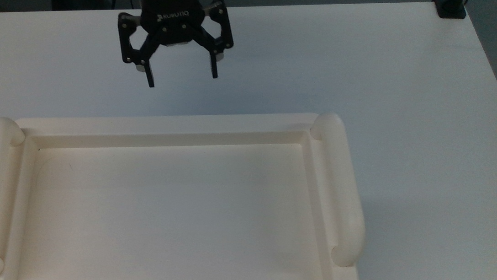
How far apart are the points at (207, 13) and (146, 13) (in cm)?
7.9
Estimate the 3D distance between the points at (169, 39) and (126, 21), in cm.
5.9
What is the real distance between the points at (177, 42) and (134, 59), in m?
0.065
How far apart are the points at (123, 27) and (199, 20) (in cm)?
9.8
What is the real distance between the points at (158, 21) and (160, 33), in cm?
1.5
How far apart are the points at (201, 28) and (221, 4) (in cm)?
4.6
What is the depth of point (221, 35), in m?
0.545
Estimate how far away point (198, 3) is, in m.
0.515
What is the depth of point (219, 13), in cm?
52.1
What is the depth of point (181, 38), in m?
0.542
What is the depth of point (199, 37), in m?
0.538
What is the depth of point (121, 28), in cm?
52.3
